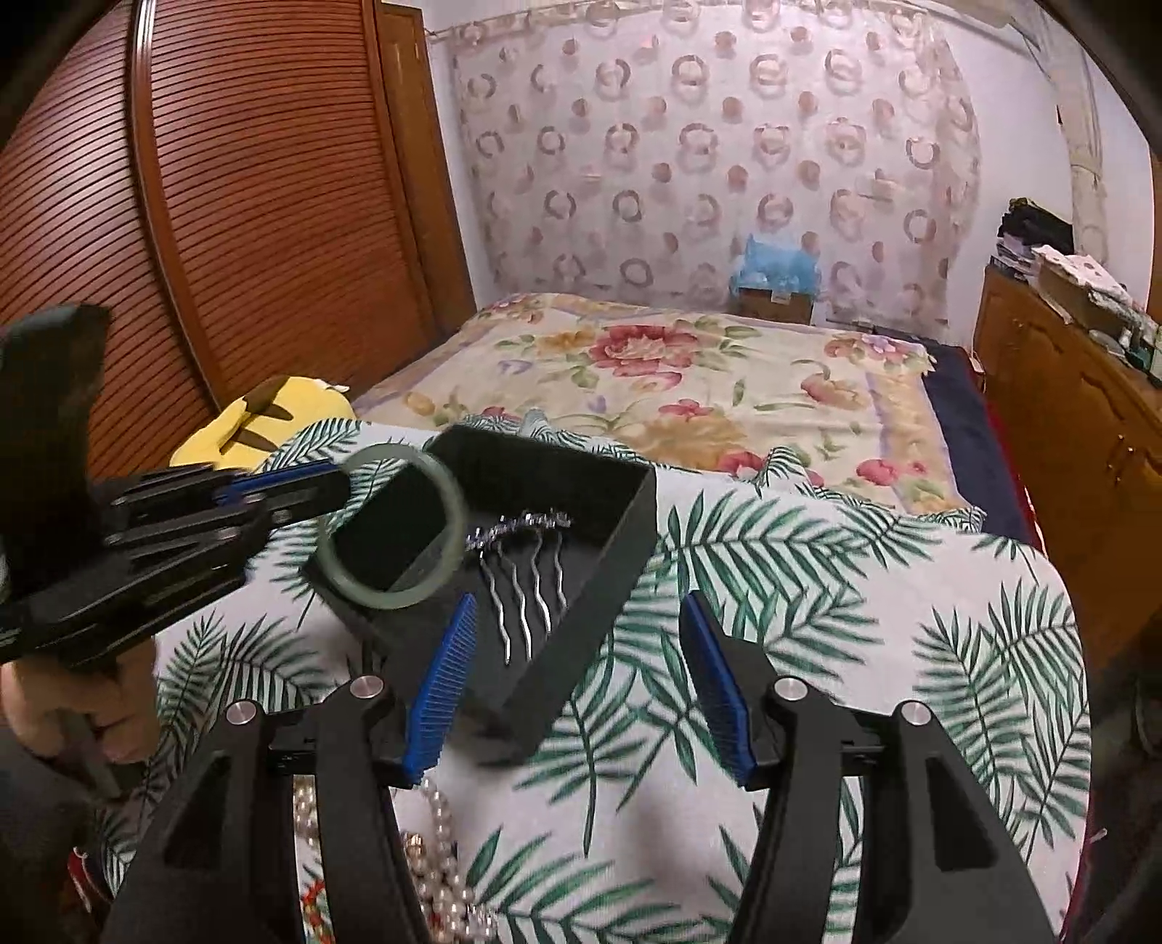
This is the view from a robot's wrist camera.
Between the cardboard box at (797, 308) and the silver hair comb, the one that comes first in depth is the silver hair comb.
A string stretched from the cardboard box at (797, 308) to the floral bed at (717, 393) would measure 0.941 m.
